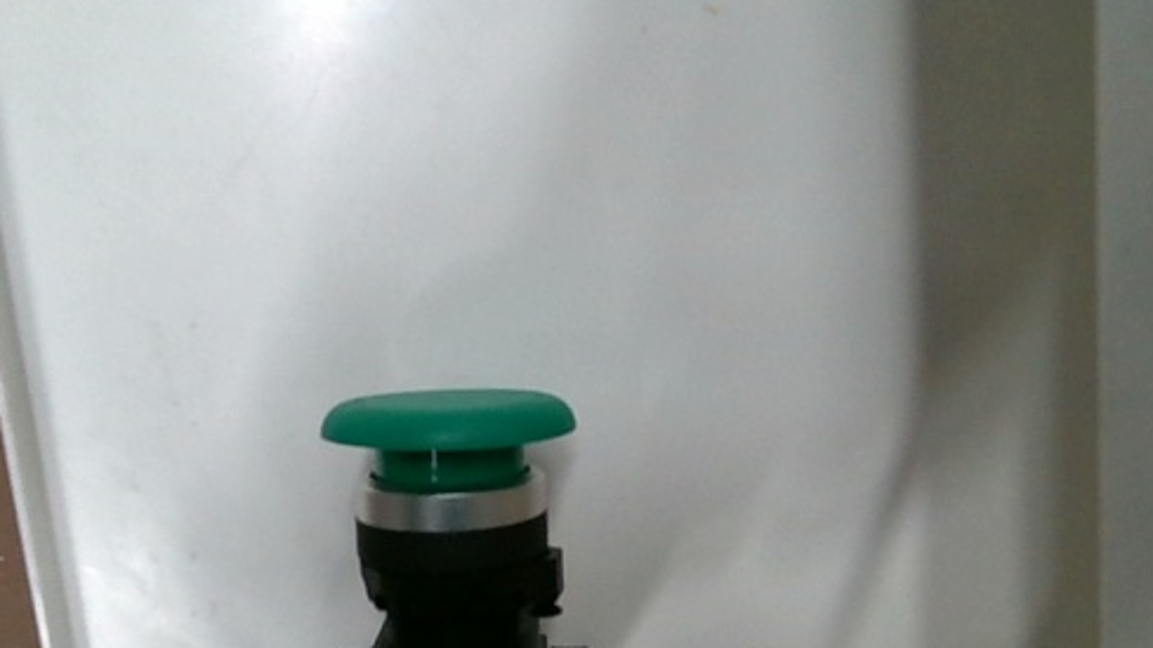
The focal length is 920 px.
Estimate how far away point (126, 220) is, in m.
0.17
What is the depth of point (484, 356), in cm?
17.5
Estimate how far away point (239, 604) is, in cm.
17.9
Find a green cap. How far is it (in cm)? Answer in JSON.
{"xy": [451, 441], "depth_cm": 12.8}
